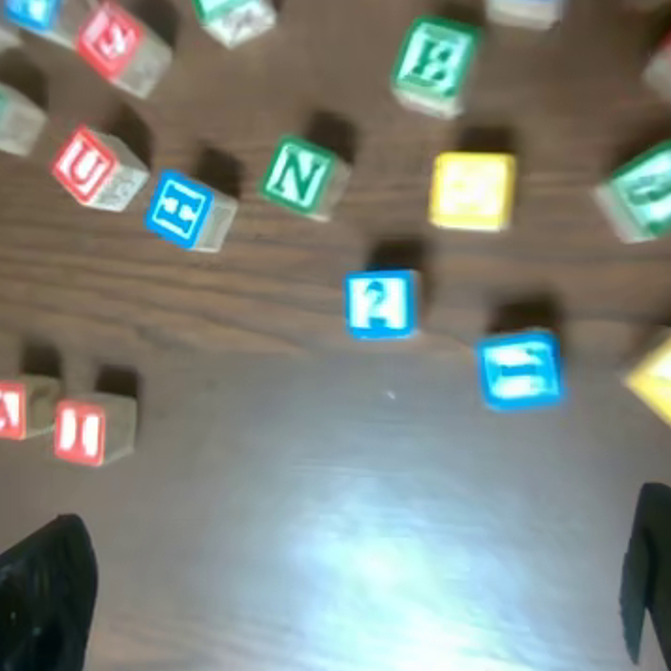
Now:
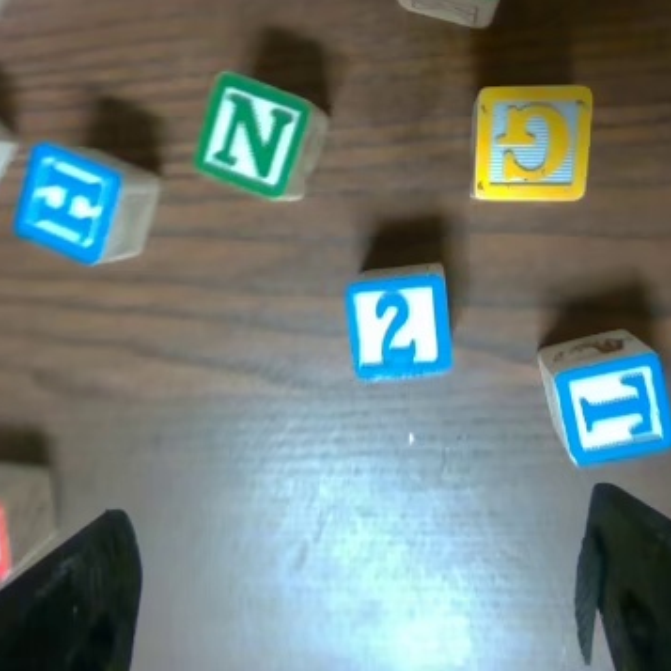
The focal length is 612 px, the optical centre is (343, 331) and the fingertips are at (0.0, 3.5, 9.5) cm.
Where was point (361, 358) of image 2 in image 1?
[352, 323]
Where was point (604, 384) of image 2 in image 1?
[513, 352]
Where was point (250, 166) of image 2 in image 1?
[294, 193]
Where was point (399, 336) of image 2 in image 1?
[378, 310]
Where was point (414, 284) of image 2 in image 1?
[392, 277]
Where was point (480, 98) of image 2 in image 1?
[438, 158]
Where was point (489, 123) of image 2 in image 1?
[443, 174]
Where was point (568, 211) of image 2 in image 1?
[503, 240]
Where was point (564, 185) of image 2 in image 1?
[490, 217]
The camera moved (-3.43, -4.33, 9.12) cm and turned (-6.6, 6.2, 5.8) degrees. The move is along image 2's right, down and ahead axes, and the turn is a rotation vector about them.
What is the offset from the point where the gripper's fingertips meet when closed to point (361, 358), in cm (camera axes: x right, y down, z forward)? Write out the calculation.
Same point in image 1: (352, 323)
Lens distortion: small
Without the rotation = (352, 323) rotated by (6.6, -6.2, -5.8) degrees = (281, 254)
Parallax in y = 254 − 358 = -104 px
Pixels from centre = 254 − 331 = -77 px
Depth = (focal length × move down − pixels from centre × move ahead) / parallax = (612 × (-4.33) − (-77) × 9.12) / (-104) = (-2649.96 − (-702.24)) / (-104) = -1947.72 / (-104) = 18.7 cm
Right of the camera = (x − centre x) × depth / focal length = (361 − 343) × 18.7 / 612 = 0.5 cm
Down from the camera = (y − centre y) × depth / focal length = (358 − 331) × 18.7 / 612 = 0.8 cm
From the fingertips = (right, down, depth) − fingertips = (0.5, 0.8, 18.7) − (0.0, 3.5, 9.5) = (0.5, -2.7, 9.2) cm
Between the fingers? no
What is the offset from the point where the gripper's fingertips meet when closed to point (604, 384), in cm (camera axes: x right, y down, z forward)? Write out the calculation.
Same point in image 1: (513, 352)
Lens distortion: small
Without the rotation = (513, 352) rotated by (6.6, -6.2, -5.8) degrees = (442, 268)
Parallax in x = 442 − 604 = -162 px
Pixels from centre = 442 − 343 = 99 px
Depth = (focal length × move right − pixels from centre × move ahead) / parallax = (612 × (-3.43) − 99 × 9.12) / (-162) = (-2099.16 − 902.88) / (-162) = -3002.04 / (-162) = 18.5 cm
Right of the camera = (x − centre x) × depth / focal length = (604 − 343) × 18.5 / 612 = 7.9 cm
Down from the camera = (y − centre y) × depth / focal length = (384 − 331) × 18.5 / 612 = 1.6 cm
From the fingertips = (right, down, depth) − fingertips = (7.9, 1.6, 18.5) − (0.0, 3.5, 9.5) = (7.9, -1.9, 9.0) cm
Between the fingers? no
